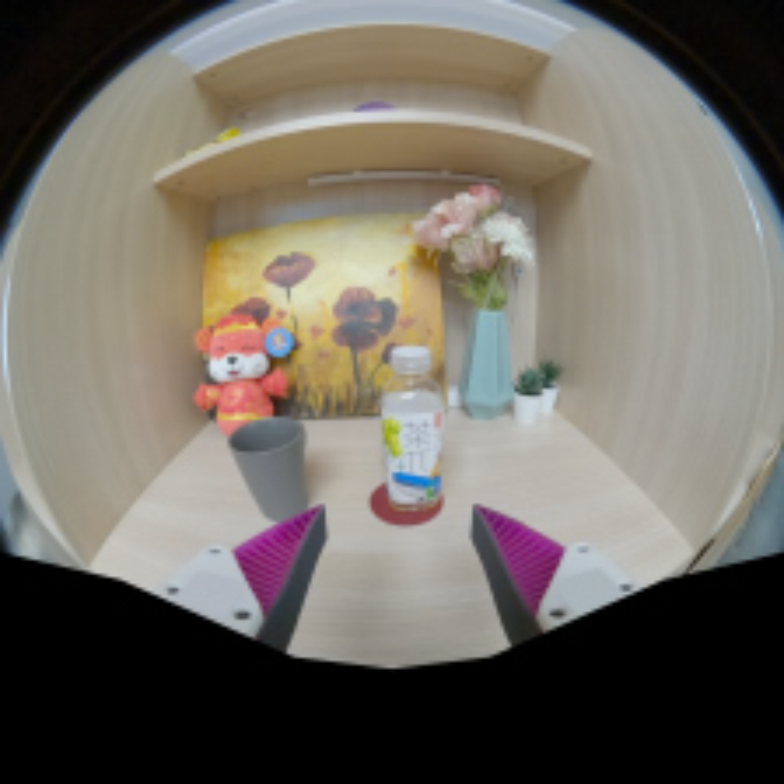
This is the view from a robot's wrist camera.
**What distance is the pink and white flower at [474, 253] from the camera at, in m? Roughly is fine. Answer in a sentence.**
The depth of the pink and white flower at [474, 253] is 0.46 m.

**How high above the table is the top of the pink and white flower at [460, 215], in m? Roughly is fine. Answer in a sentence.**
Measured up from the table, the highest point of the pink and white flower at [460, 215] is at 0.39 m.

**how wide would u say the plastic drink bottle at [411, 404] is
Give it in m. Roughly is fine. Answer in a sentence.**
The real-world width of the plastic drink bottle at [411, 404] is close to 0.06 m.

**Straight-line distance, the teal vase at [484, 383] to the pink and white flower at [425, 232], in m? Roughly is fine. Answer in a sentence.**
Going straight from the teal vase at [484, 383] to the pink and white flower at [425, 232] covers 0.27 m.

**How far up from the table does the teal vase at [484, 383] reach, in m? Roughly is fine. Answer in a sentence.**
In this pose, the height of the teal vase at [484, 383] is 0.19 m.

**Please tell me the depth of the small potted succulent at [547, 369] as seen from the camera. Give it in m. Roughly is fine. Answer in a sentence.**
The small potted succulent at [547, 369] appears at a camera distance of 0.55 m.

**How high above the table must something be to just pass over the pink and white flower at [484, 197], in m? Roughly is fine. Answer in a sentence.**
Measured up from the table, the highest point of the pink and white flower at [484, 197] is at 0.41 m.

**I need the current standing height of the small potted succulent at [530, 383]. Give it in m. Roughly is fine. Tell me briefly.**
The small potted succulent at [530, 383] stands 0.10 m high.

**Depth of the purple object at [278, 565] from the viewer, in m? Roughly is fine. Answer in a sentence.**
The distance from the camera to the purple object at [278, 565] is 0.10 m.

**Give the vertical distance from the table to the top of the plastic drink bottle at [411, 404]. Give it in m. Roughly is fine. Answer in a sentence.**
Measured up from the table, the highest point of the plastic drink bottle at [411, 404] is at 0.18 m.

